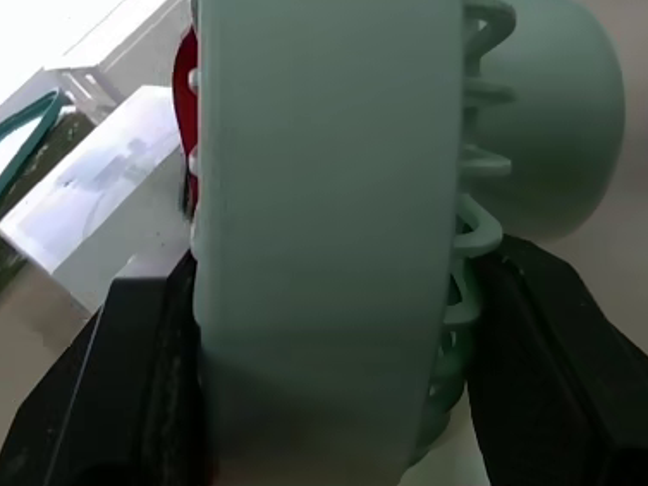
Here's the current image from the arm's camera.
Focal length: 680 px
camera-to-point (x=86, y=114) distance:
618 mm.
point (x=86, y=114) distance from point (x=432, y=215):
613 mm.
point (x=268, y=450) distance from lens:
74 mm.
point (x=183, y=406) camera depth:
65 mm.
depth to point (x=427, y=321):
67 mm.
